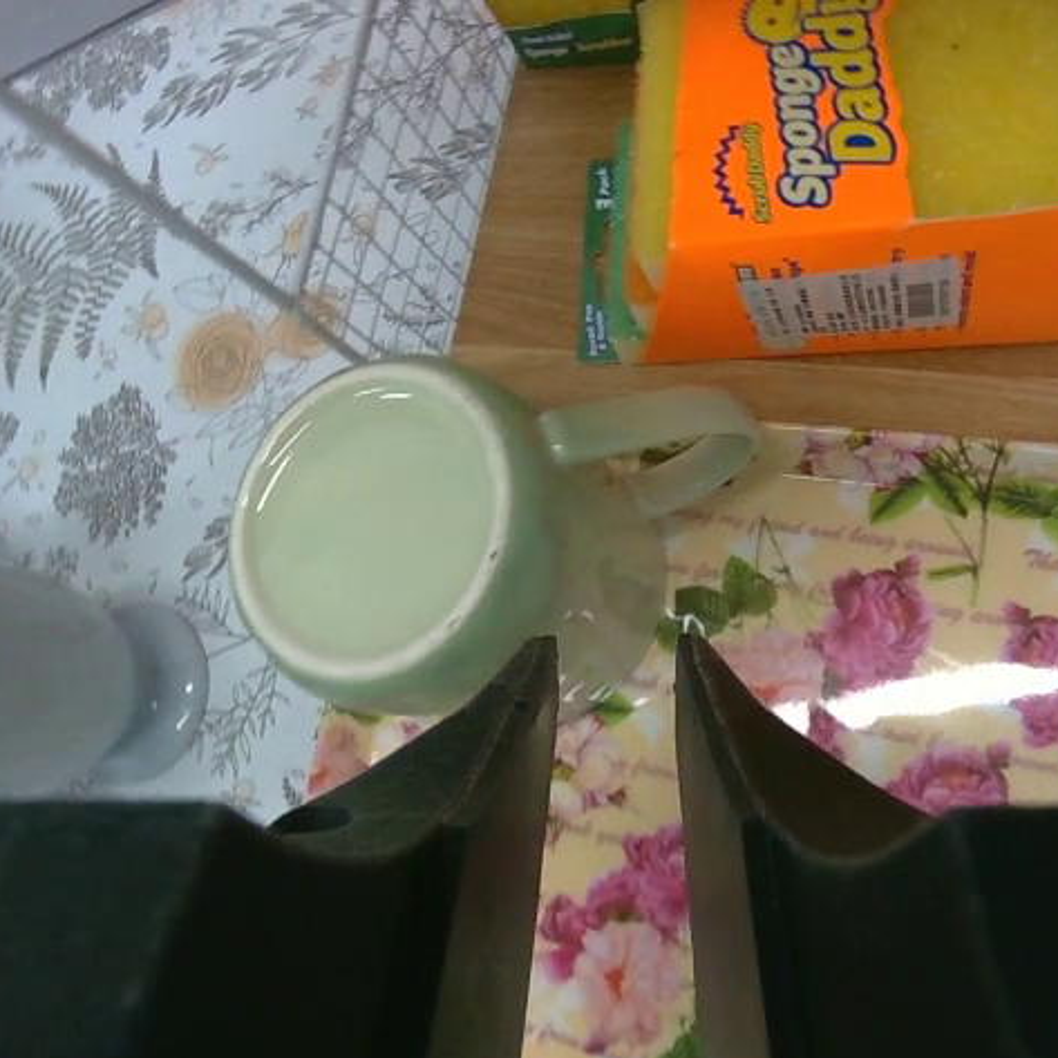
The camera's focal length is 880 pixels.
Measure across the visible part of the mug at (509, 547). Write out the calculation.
Actual span ≈ 11.5 cm
Edges: (232, 515), (666, 565)
Span in the image = √((666 - 232)² + (565 - 515)²) = 437 px
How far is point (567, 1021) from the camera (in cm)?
24.3
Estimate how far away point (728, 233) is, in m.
0.191
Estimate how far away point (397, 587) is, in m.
0.185
